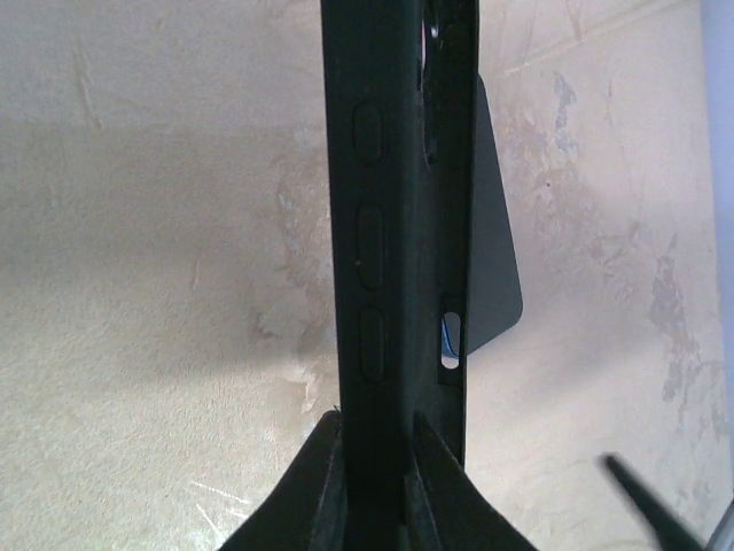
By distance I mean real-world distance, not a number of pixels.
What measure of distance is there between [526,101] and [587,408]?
226mm

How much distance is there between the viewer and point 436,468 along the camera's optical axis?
0.066 metres

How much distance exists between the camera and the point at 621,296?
1.240 feet

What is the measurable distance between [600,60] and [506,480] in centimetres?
33.5

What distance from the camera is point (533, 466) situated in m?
0.286

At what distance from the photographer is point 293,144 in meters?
0.181

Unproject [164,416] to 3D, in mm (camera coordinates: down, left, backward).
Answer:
(46, 67, -147)

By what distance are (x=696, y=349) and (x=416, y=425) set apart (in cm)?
56.2

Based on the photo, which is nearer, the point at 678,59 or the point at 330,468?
the point at 330,468

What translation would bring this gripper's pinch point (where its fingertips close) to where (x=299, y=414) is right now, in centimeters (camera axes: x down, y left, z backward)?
(2.1, 2.9, -8.4)

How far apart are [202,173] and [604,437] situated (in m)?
0.353

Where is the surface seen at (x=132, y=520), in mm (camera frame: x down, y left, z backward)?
(77, 75, -140)

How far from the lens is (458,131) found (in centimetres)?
11.9

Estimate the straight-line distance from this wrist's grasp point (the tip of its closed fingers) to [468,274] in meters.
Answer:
0.055

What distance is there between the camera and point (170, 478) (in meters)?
0.147

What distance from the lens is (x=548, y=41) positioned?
0.313m

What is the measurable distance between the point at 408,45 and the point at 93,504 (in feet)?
0.499

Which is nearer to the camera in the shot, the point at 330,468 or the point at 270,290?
the point at 330,468

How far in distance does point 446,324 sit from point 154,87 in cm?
12.2

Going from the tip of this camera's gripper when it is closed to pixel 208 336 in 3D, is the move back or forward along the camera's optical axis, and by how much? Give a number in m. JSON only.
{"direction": "forward", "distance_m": 0.062}

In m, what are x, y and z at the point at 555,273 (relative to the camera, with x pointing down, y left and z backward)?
(-0.002, -0.130, -0.310)

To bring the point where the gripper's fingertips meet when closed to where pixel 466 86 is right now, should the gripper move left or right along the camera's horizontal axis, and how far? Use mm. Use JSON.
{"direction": "right", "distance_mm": 24}

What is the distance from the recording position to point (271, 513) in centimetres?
5.6

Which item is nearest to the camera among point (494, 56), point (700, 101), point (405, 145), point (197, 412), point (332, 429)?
point (405, 145)

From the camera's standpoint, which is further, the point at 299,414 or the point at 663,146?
the point at 663,146

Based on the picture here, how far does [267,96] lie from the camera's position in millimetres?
174

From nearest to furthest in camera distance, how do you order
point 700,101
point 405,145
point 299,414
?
1. point 405,145
2. point 299,414
3. point 700,101
